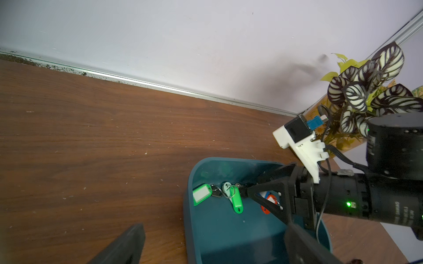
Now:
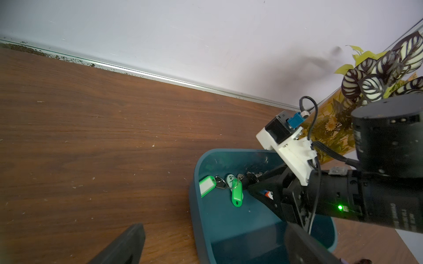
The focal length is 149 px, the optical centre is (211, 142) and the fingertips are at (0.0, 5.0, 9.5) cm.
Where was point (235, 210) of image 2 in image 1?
[230, 219]
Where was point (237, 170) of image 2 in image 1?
[233, 178]
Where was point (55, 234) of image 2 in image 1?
[44, 247]
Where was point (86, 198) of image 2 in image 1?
[76, 209]
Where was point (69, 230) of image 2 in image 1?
[59, 242]
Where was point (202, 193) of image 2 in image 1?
[197, 201]
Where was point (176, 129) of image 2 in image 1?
[169, 136]
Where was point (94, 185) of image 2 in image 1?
[85, 195]
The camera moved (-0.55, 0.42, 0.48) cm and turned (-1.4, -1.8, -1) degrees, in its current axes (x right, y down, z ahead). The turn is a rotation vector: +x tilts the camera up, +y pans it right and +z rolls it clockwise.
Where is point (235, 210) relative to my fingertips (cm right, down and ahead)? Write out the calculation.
In image 1: (230, 219)
Lens distortion: small
Without the rotation = (230, 219) rotated by (1.4, 1.8, 1) degrees = (233, 215)
Disparity in y = 215 − 210 = 5 px, too small to triangulate
Estimated depth ≈ 26.0 cm
Right of the camera ≈ 4.2 cm
Down from the camera ≈ 11.1 cm
From the fingertips = (right, down, depth) − fingertips = (4.2, 11.1, 26.0) − (0.0, 5.0, 9.5) = (4.2, 6.1, 16.5) cm
Is that point where the fingertips would close? no
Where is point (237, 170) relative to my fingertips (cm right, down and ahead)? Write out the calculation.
In image 1: (233, 178)
Lens distortion: small
Without the rotation = (233, 178) rotated by (1.4, 1.8, 1) degrees = (237, 175)
Disparity in y = 175 − 170 = 5 px, too small to triangulate
Estimated depth ≈ 29.4 cm
Right of the camera ≈ 5.1 cm
Down from the camera ≈ 5.2 cm
From the fingertips = (right, down, depth) − fingertips = (5.1, 5.2, 29.4) − (0.0, 5.0, 9.5) = (5.1, 0.2, 19.9) cm
Is that point where the fingertips would close? no
